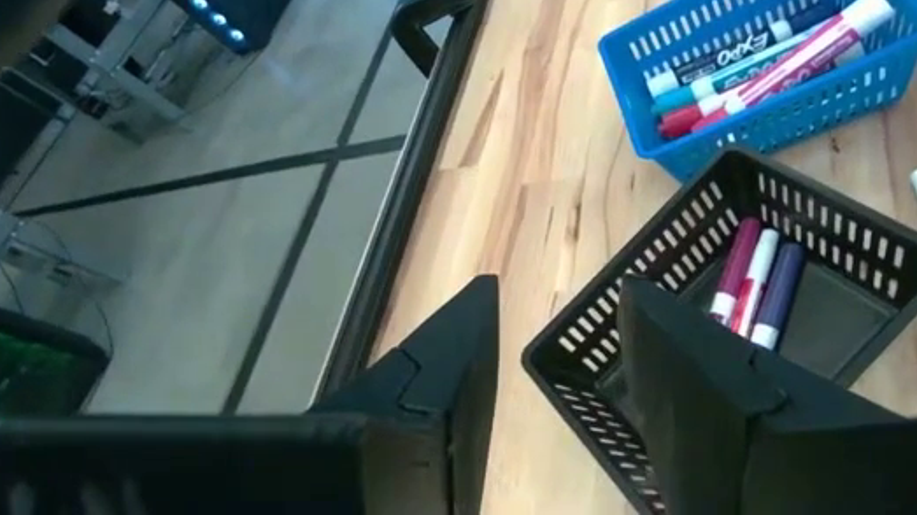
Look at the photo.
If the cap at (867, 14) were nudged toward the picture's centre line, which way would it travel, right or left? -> left
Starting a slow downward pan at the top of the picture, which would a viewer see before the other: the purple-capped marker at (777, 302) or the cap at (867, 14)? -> the cap
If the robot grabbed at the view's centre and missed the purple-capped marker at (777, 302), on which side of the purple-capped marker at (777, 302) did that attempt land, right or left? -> left
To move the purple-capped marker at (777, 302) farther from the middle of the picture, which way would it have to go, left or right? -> right
